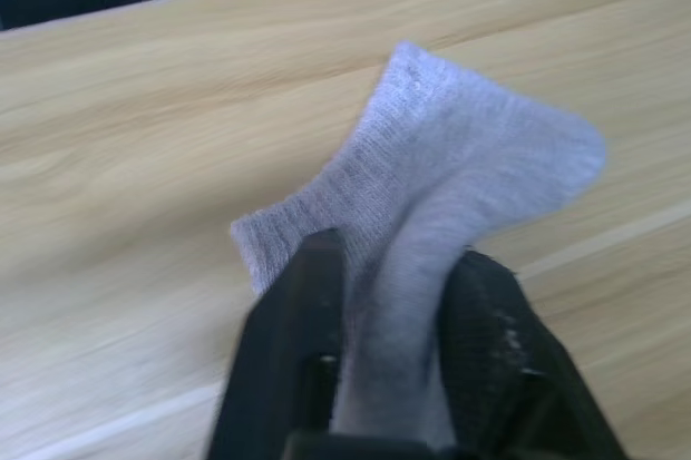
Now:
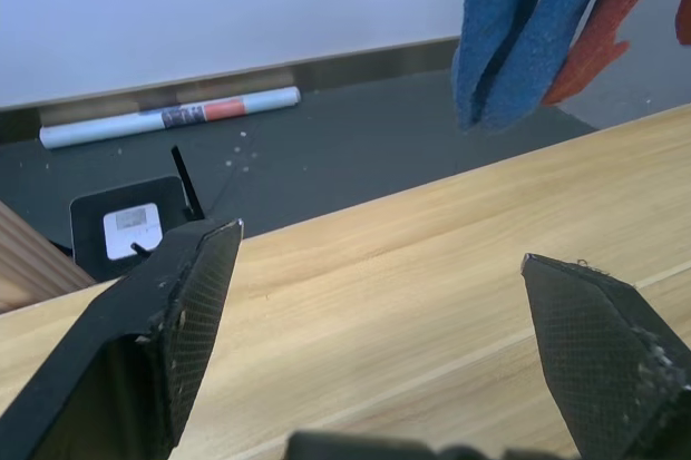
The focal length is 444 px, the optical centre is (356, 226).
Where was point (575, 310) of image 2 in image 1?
on the gripper
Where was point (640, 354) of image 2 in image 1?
on the gripper
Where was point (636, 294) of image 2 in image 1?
on the gripper
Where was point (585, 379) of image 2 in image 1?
on the gripper
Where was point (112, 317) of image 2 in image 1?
on the gripper
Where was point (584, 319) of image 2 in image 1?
on the gripper
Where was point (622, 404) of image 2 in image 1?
on the gripper
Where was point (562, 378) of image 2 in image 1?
on the gripper
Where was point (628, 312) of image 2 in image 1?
on the gripper
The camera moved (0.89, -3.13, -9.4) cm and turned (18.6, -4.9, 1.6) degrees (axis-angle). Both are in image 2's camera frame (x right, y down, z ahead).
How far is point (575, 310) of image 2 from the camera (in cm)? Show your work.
Same point in image 1: it moves with the camera, so can't triangulate
Estimated depth ~ 8.2 cm
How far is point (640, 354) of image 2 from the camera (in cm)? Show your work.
Same point in image 1: it moves with the camera, so can't triangulate
Estimated depth ~ 6.6 cm
